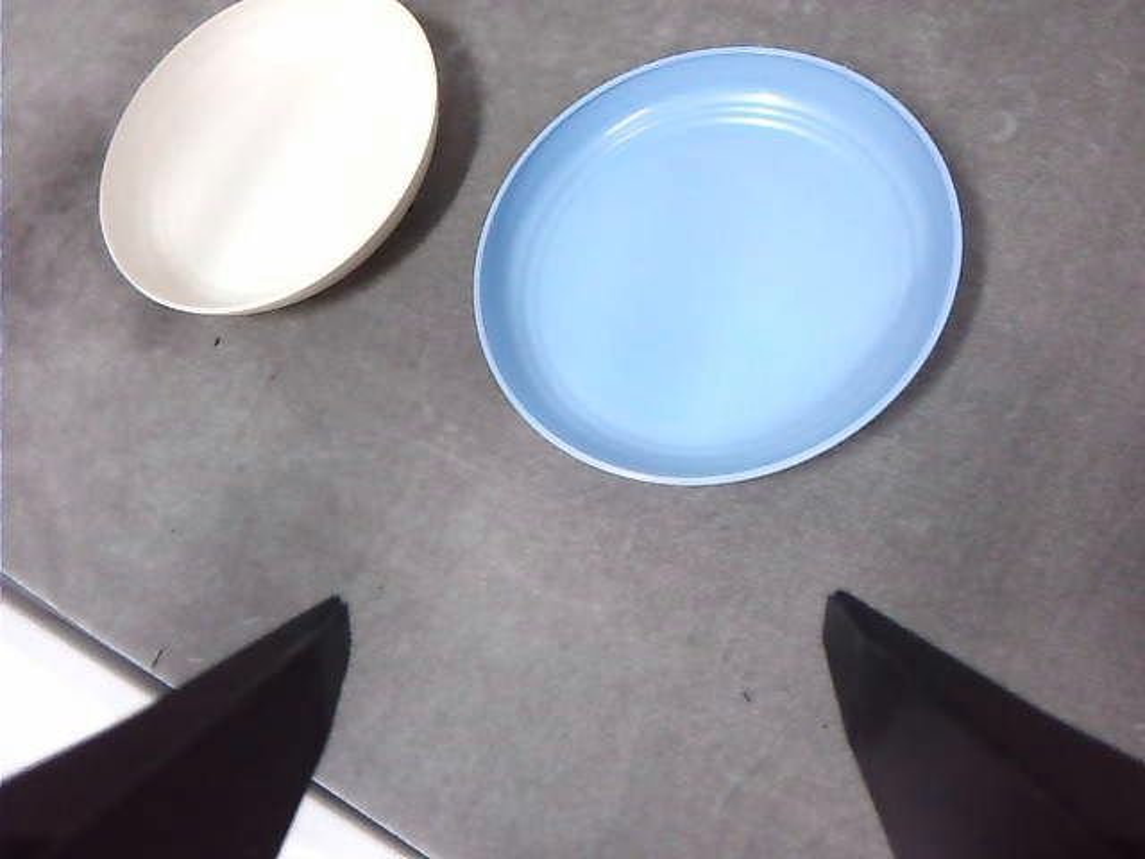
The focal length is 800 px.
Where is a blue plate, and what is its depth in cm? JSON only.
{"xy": [718, 263], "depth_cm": 35.8}
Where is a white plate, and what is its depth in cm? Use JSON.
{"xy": [271, 153], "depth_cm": 44.4}
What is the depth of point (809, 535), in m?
0.313
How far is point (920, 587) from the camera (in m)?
0.297
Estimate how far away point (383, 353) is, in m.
0.392
